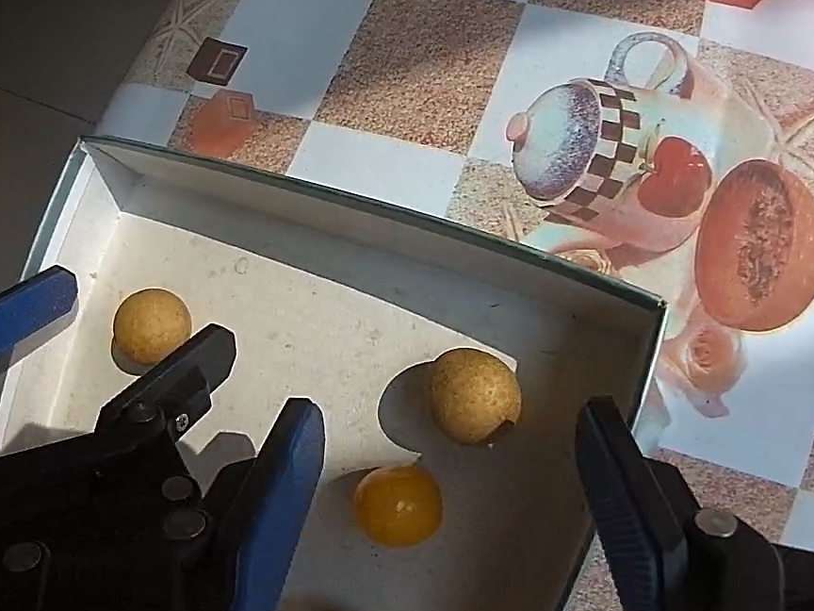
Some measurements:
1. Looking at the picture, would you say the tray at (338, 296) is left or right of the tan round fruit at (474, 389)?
left
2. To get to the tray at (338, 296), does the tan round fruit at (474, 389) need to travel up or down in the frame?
up
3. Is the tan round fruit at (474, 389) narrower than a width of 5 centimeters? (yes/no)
yes
